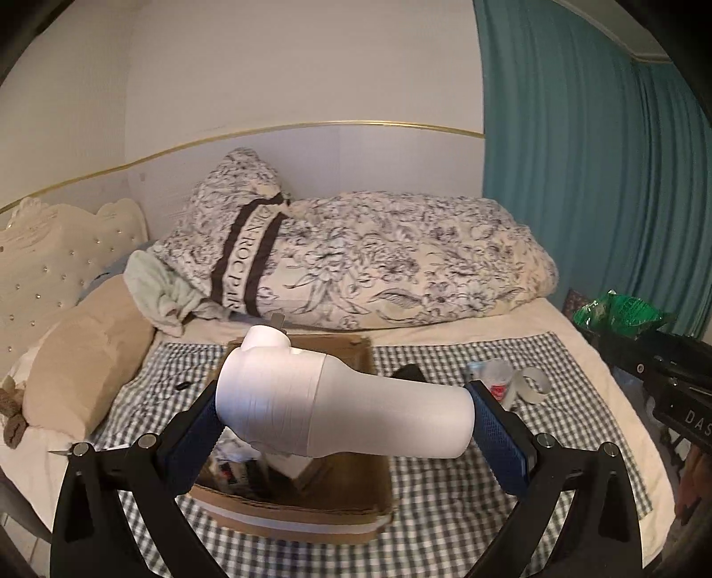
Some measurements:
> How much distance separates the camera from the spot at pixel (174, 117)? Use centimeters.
104.4 cm, roughly.
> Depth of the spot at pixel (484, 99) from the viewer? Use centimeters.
Estimated at 94.6 cm.
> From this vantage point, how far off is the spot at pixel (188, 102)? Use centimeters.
Maybe 100.7 cm.
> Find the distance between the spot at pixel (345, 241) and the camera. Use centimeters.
The depth is 69.3 cm.
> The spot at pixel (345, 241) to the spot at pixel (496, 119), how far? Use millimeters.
Best guess: 1148 mm.
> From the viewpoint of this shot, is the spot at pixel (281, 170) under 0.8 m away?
no
